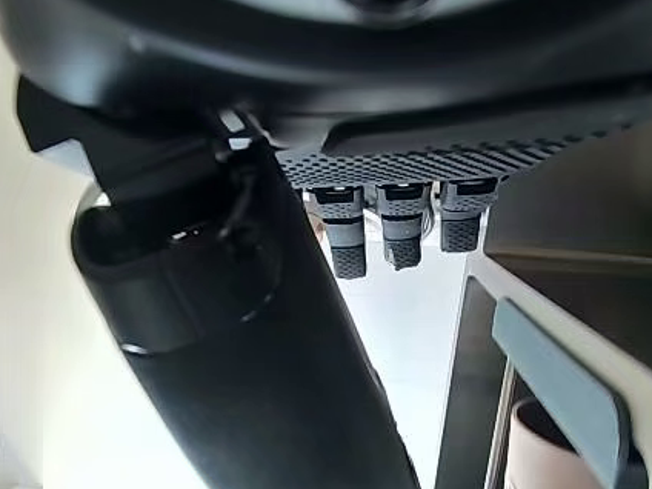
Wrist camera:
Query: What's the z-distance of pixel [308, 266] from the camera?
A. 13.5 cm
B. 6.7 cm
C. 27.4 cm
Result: B.
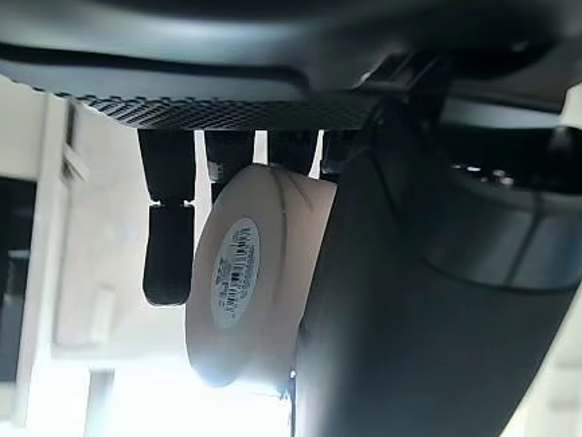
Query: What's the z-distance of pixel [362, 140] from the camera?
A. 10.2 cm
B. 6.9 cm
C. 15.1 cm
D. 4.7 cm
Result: B.
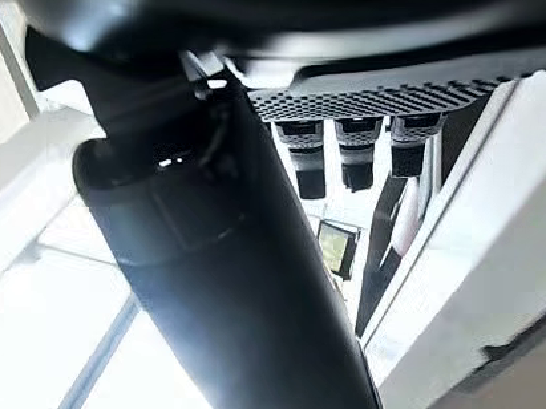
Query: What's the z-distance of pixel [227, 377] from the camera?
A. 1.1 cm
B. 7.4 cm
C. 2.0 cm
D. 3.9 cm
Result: B.
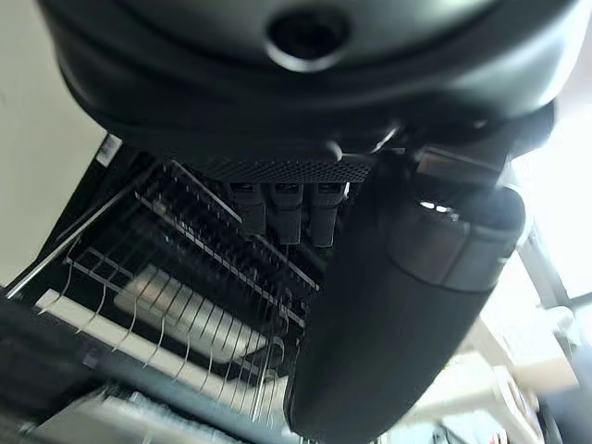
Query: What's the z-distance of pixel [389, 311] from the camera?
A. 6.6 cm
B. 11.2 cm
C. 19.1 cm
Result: A.
